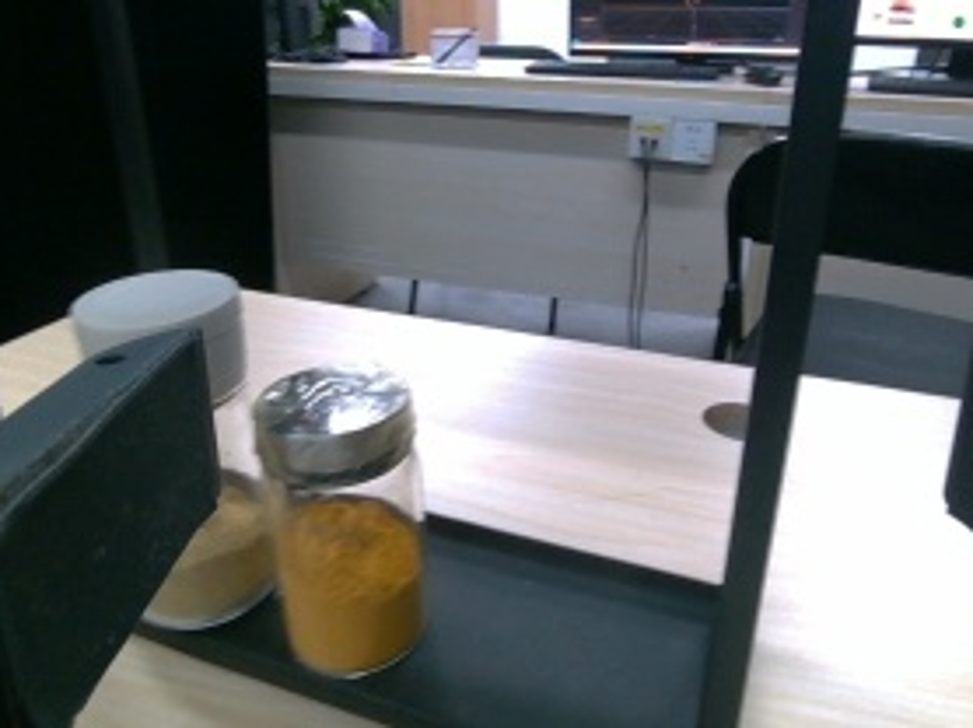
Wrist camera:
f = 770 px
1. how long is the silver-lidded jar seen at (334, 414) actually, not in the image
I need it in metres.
Maybe 0.128 m.
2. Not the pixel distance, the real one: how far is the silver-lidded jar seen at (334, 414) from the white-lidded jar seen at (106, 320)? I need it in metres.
0.087 m
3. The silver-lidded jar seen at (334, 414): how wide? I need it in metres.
My estimate is 0.056 m.
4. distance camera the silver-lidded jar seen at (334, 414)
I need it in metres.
0.289 m.
